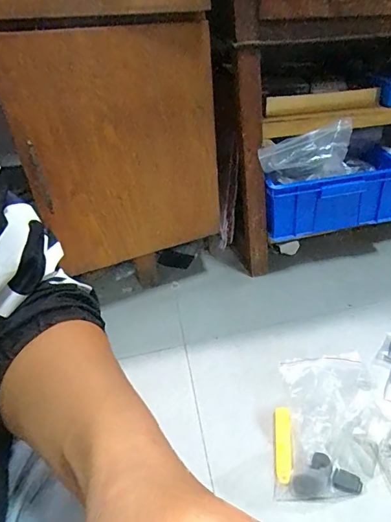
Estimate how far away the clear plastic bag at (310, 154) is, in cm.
87.7
